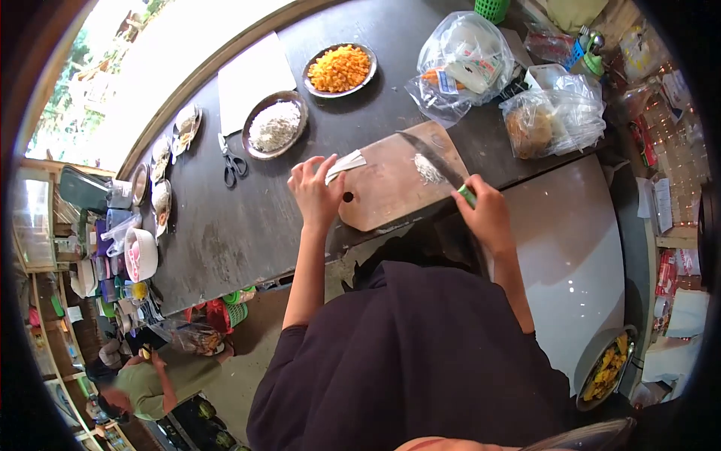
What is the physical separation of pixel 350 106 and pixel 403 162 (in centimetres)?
18.8

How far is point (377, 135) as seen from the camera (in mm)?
465

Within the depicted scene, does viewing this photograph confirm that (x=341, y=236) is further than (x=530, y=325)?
Yes

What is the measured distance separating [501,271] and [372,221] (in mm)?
252

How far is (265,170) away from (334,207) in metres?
0.232

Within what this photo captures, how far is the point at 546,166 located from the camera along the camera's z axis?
398mm

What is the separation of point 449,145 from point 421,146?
3.51 inches

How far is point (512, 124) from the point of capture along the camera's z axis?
366 millimetres

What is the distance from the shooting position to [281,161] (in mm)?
501

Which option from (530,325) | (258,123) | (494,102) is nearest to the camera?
(530,325)

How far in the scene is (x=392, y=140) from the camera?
1.445 feet

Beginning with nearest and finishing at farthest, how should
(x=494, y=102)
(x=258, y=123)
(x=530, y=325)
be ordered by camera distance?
(x=530, y=325) → (x=494, y=102) → (x=258, y=123)

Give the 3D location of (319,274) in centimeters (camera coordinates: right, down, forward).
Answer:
(-7.5, 8.9, 41.3)

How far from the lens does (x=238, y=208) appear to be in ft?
1.726

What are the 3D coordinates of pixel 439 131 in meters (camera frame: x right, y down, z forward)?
(0.154, -0.187, 0.409)

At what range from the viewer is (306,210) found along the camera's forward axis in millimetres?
401

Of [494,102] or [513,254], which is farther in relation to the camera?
[494,102]

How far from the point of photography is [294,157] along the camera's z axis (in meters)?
0.495

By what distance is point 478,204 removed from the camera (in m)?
0.328

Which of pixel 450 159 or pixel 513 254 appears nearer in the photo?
pixel 513 254

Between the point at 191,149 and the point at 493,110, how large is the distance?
87.3 cm

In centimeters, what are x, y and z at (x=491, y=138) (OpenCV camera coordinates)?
(28.3, -19.0, 41.5)

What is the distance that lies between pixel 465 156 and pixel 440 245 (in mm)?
906
